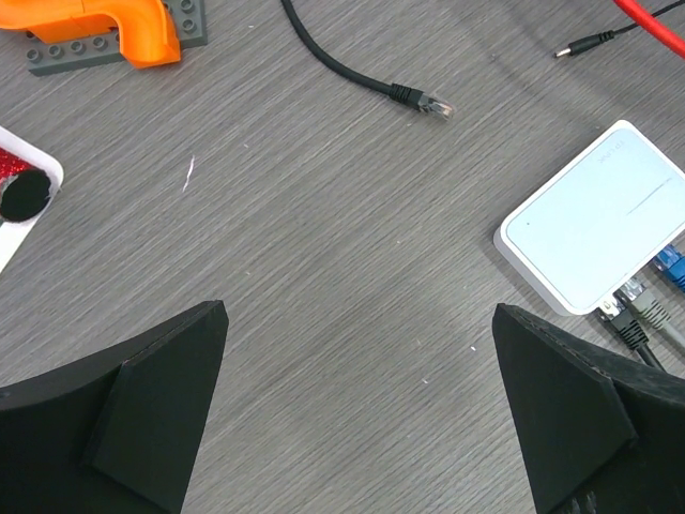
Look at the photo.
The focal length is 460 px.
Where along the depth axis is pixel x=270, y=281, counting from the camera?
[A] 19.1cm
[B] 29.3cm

[B] 29.3cm

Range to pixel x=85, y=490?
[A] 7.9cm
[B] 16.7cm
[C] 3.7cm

[A] 7.9cm

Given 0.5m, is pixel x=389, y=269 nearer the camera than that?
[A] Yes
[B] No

[A] Yes

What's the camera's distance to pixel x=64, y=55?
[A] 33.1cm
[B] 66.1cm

[A] 33.1cm

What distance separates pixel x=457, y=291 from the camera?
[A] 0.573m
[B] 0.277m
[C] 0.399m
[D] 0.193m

[B] 0.277m

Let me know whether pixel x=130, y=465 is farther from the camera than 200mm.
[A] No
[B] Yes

[A] No

